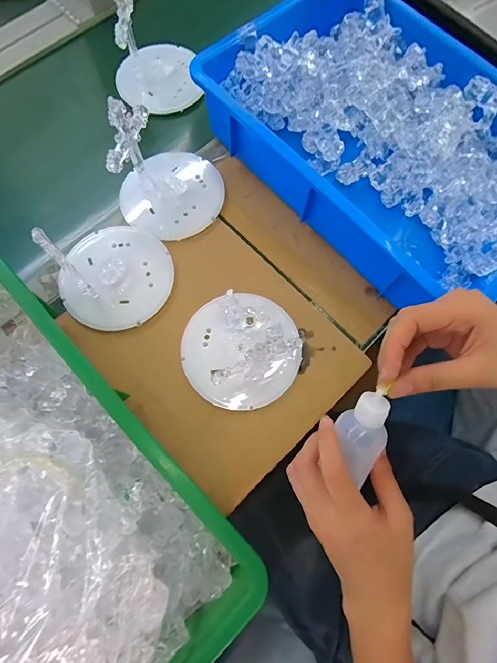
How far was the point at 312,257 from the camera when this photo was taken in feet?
1.472

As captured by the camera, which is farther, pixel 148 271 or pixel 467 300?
pixel 148 271

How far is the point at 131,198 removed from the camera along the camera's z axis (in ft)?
1.504

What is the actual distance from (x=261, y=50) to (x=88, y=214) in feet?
2.432

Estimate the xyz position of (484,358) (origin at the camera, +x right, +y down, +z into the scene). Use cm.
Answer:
(14.8, 1.7, 22.8)

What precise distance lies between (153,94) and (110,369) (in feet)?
1.332

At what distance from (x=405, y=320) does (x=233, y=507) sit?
255 millimetres

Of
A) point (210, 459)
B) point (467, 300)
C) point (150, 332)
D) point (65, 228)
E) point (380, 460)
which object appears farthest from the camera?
point (65, 228)

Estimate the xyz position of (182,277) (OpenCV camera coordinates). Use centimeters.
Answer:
(-7.9, -6.4, 43.4)

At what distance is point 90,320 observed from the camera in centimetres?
41.0

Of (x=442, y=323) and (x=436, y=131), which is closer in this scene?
(x=442, y=323)

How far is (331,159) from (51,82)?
29.13 inches

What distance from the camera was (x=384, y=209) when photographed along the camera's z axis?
459 mm

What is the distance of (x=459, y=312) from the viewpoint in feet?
0.744

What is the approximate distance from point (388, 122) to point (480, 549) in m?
0.481

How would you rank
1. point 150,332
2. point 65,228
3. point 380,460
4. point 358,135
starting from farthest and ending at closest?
point 65,228 → point 358,135 → point 150,332 → point 380,460

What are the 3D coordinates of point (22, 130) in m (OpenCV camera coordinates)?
(-0.533, -0.475, 0.855)

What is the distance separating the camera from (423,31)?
43.5 centimetres

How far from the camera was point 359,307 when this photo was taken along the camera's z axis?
42.9 cm

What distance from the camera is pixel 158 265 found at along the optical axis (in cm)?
43.1

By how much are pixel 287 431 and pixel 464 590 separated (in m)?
0.217

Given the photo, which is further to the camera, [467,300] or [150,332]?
[150,332]

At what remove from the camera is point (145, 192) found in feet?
1.515
